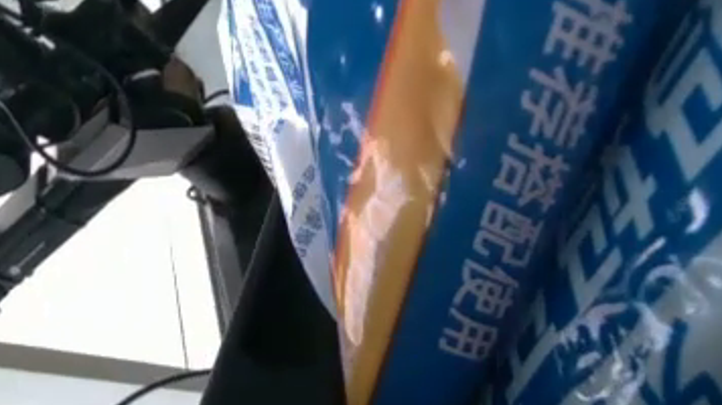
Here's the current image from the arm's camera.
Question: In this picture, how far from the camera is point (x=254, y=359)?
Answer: 7.8 centimetres

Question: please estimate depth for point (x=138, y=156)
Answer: 52.1 centimetres

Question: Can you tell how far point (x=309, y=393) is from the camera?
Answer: 7.5 centimetres

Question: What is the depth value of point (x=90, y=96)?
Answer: 49.5 centimetres

